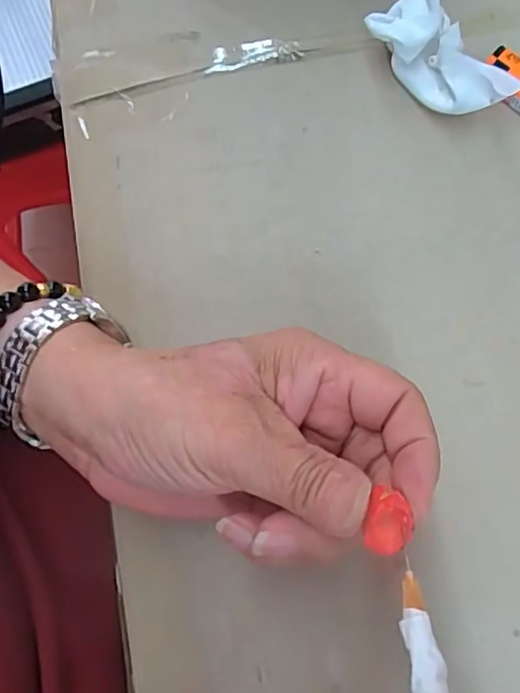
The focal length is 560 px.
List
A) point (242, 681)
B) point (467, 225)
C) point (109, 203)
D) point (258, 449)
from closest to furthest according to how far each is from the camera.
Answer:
point (258, 449) → point (242, 681) → point (467, 225) → point (109, 203)

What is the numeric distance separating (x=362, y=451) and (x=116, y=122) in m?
0.216

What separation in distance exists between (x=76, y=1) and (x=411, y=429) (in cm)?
31.0

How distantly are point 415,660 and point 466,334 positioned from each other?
0.145 metres

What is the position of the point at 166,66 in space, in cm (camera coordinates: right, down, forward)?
(-4.9, -15.2, 29.8)

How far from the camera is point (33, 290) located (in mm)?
238

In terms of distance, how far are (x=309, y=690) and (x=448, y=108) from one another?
26.4 centimetres

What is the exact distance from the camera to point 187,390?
19.2 cm

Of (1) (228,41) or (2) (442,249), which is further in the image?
(1) (228,41)

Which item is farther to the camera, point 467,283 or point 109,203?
point 109,203

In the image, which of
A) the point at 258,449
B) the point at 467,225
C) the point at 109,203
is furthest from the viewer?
the point at 109,203

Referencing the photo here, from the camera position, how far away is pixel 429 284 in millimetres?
259

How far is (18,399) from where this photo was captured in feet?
0.742

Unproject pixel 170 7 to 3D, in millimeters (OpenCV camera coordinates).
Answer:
(-49, -190, 306)

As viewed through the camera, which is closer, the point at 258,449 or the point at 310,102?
the point at 258,449

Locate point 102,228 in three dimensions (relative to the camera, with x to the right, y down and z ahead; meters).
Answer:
(-0.076, -0.060, 0.290)

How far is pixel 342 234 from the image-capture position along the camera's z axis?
26.9 cm

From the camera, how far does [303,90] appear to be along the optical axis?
29.0 centimetres

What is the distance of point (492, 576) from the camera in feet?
0.770

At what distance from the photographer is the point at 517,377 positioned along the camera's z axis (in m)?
0.248

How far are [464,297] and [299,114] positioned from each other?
0.422 feet

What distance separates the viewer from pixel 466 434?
24.6 cm

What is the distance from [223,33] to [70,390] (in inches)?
8.30
